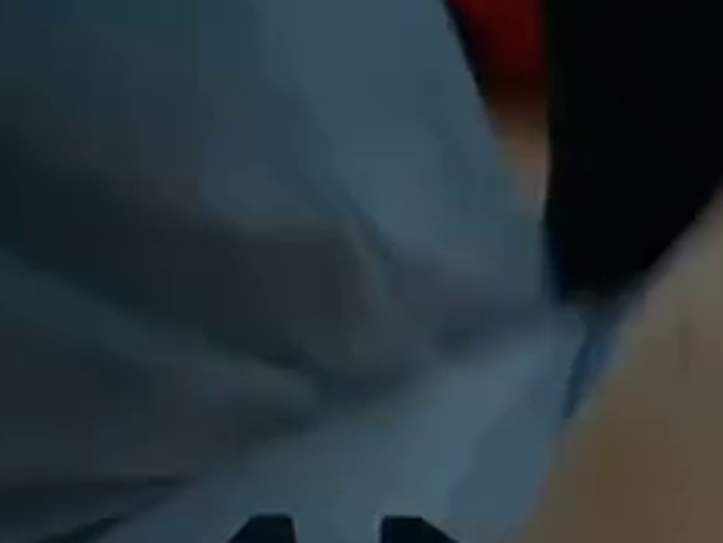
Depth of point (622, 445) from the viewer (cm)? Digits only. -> 26.6
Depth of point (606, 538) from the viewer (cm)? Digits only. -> 25.0
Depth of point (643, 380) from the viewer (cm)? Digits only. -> 28.0
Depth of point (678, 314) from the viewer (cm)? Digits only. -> 29.3
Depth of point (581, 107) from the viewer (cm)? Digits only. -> 16.7
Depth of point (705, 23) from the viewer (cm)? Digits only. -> 15.5
